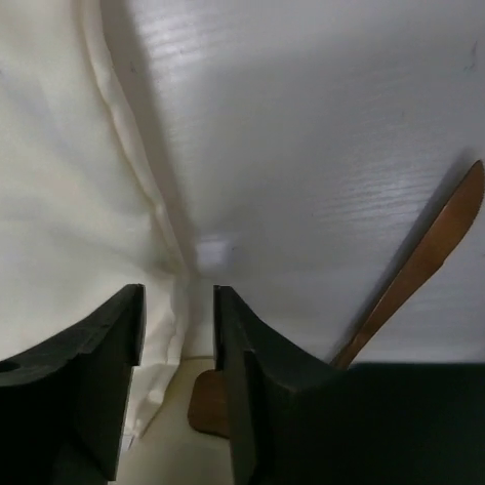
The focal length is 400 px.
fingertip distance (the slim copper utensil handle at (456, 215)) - 3.7in
